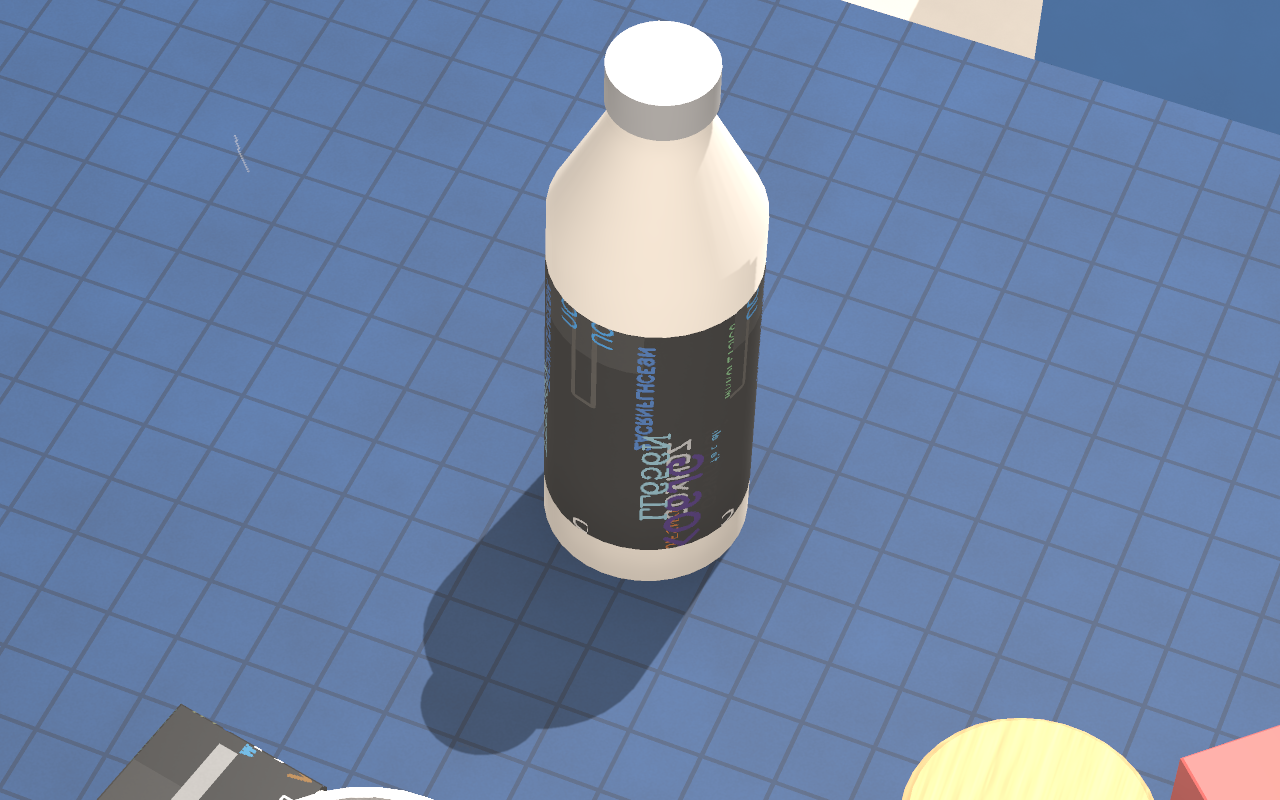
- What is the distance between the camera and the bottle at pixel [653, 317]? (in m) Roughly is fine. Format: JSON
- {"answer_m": 1.00}
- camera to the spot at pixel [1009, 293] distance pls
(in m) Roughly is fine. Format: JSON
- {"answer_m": 1.17}
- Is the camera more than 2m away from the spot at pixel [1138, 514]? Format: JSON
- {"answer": false}
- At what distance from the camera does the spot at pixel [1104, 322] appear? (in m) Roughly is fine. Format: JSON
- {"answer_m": 1.16}
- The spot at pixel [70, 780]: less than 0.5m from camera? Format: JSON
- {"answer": false}
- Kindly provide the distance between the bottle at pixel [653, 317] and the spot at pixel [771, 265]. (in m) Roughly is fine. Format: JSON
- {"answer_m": 0.17}
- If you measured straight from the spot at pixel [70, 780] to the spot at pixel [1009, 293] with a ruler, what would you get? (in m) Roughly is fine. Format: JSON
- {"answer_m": 0.32}
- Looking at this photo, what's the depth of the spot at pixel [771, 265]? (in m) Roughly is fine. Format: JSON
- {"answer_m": 1.17}
